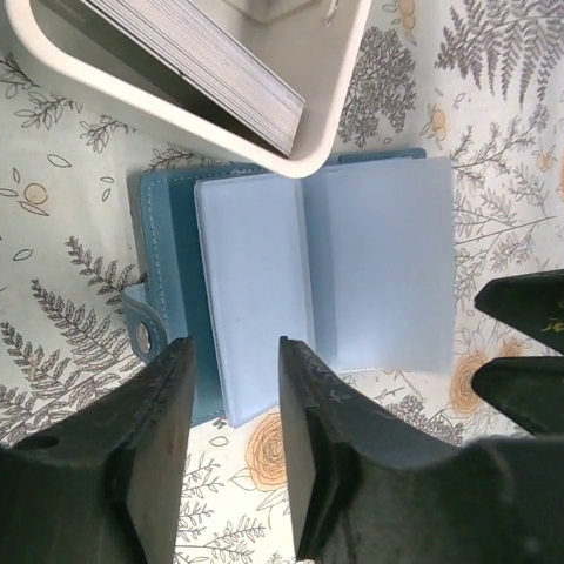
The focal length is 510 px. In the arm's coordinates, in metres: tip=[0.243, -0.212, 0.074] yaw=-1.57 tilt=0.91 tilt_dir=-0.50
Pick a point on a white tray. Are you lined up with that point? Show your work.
White tray: at (308, 49)
Where the gripper would land if lowered vertically: (169, 323)
Error right in the picture ≈ 0.040 m
Error up in the picture ≈ 0.099 m
Picture right, in the arm's axes = (cos(yaw), sin(yaw)) = (cos(-1.57), sin(-1.57)) = (0.001, -1.000)
Picture up, in the arm's axes = (-sin(yaw), cos(yaw)) = (1.000, 0.001)
Move = error right * picture right + error up * picture up = 0.040 * (0.001, -1.000) + 0.099 * (1.000, 0.001) = (0.099, -0.040) m
Target = tip + move = (0.243, -0.212) + (0.099, -0.040) = (0.342, -0.252) m
Distance to move = sqrt(0.099^2 + (-0.040)^2) = 0.107 m
Lined up (within 0.02 m)? 0.107 >= 0.02, so no
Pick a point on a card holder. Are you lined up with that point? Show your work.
Card holder: at (155, 328)
Where the gripper would land if lowered vertically: (169, 323)
Error right in the picture ≈ -0.014 m
Error up in the picture ≈ 0.003 m
Picture right, in the arm's axes = (cos(yaw), sin(yaw)) = (cos(-1.57), sin(-1.57)) = (0.001, -1.000)
Picture up, in the arm's axes = (-sin(yaw), cos(yaw)) = (1.000, 0.001)
Move = error right * picture right + error up * picture up = -0.014 * (0.001, -1.000) + 0.003 * (1.000, 0.001) = (0.003, 0.014) m
Target = tip + move = (0.243, -0.212) + (0.003, 0.014) = (0.246, -0.198) m
Distance to move = sqrt(0.003^2 + 0.014^2) = 0.014 m
Lined up (within 0.02 m)? 0.014 < 0.02, so yes
